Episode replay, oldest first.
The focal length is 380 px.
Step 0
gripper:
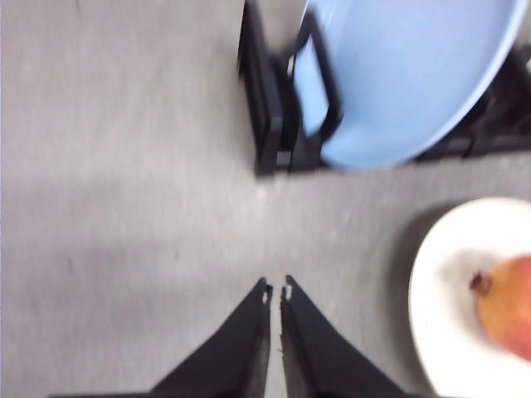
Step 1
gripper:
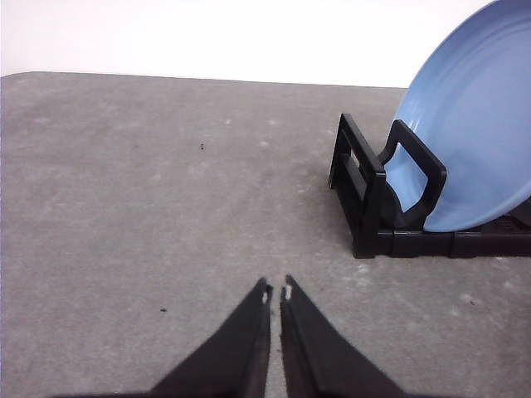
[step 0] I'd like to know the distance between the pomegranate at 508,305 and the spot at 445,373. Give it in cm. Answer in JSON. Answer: {"answer_cm": 6.9}
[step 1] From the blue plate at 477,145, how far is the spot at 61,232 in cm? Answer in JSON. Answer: {"answer_cm": 35.7}
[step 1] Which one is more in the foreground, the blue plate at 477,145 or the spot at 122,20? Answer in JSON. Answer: {"answer": "blue plate at 477,145"}
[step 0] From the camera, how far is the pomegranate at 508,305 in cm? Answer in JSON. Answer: {"answer_cm": 26.5}
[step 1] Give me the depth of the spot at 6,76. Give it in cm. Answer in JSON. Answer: {"answer_cm": 64.3}
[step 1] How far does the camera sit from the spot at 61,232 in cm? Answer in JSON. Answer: {"answer_cm": 31.2}
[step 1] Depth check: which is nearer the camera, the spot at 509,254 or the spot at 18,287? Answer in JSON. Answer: {"answer": "spot at 18,287"}
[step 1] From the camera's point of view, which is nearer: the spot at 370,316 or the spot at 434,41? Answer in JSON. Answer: {"answer": "spot at 370,316"}
